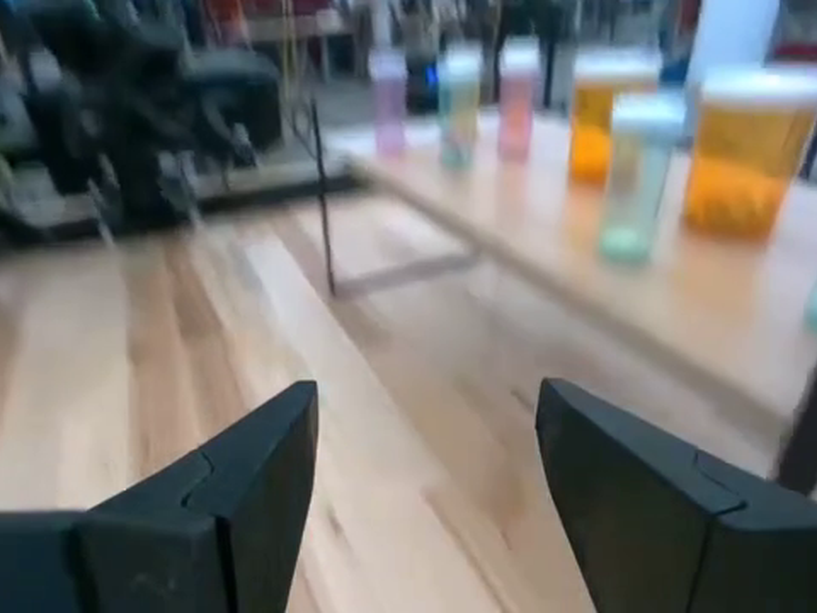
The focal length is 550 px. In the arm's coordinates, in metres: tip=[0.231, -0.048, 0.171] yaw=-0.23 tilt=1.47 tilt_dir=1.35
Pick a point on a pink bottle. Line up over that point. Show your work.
Pink bottle: at (388, 70)
Spot straight below the gripper: below the image
Gap right in the image ≈ 0.001 m
Gap up in the image ≈ 0.339 m
Image right, in the arm's axes = (cos(yaw), sin(yaw)) = (cos(-0.23), sin(-0.23)) = (0.974, -0.228)
Image up, in the arm's axes = (-sin(yaw), cos(yaw)) = (0.228, 0.974)
Move = gap right · image right + gap up · image up = 0.001 · (0.974, -0.228) + 0.339 · (0.228, 0.974) = (0.078, 0.330) m
Goal = tip + move = (0.231, -0.048) + (0.078, 0.330) = (0.309, 0.282) m
Distance to move = √(0.078² + 0.330²) = 0.339 m
Already lined up (within 0.02 m)? 0.339 ≥ 0.02, so no
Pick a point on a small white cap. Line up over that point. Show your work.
Small white cap: at (603, 65)
Spot straight below the gripper: below the image
Gap right in the image ≈ 0.118 m
Gap up in the image ≈ 0.241 m
Image right, in the arm's axes = (cos(yaw), sin(yaw)) = (cos(-0.23), sin(-0.23)) = (0.974, -0.228)
Image up, in the arm's axes = (-sin(yaw), cos(yaw)) = (0.228, 0.974)
Move = gap right · image right + gap up · image up = 0.118 · (0.974, -0.228) + 0.241 · (0.228, 0.974) = (0.170, 0.208) m
Goal = tip + move = (0.231, -0.048) + (0.170, 0.208) = (0.401, 0.160) m
Distance to move = √(0.170² + 0.208²) = 0.269 m
Already lined up (within 0.02 m)? 0.269 ≥ 0.02, so no
